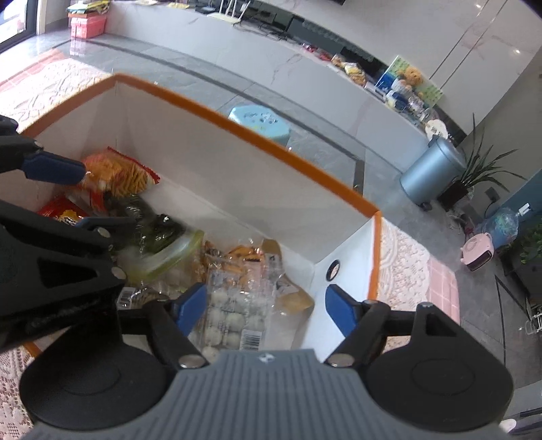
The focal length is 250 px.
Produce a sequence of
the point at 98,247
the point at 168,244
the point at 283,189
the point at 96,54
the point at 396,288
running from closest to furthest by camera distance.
the point at 98,247 → the point at 168,244 → the point at 283,189 → the point at 396,288 → the point at 96,54

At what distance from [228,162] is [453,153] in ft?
4.63

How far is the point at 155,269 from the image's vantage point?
7.27 inches

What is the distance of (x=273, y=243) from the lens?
27.2 centimetres

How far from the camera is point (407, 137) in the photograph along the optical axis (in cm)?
128.3

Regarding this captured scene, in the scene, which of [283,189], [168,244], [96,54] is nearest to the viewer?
[168,244]

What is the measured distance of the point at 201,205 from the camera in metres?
0.27

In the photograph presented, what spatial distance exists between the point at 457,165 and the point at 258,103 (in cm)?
115.3

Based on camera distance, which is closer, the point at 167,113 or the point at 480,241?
the point at 167,113

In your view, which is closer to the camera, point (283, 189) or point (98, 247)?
point (98, 247)

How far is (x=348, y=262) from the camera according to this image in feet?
0.71

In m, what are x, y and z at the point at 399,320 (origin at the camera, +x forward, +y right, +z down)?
(0.080, 0.048, 0.034)

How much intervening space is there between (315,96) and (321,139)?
0.993 ft

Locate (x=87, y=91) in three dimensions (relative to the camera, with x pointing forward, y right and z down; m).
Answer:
(0.159, -0.164, -0.124)

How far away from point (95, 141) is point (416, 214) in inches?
58.92

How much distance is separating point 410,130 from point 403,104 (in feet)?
0.57

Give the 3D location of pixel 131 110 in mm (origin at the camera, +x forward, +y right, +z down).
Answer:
(207, -138, -119)

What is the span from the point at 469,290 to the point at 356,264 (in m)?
1.55

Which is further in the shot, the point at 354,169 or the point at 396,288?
the point at 354,169

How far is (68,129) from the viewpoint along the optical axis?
6.36 inches

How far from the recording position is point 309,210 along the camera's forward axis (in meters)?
0.23

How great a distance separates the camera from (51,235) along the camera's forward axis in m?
0.07

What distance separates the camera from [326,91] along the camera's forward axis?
1.28m
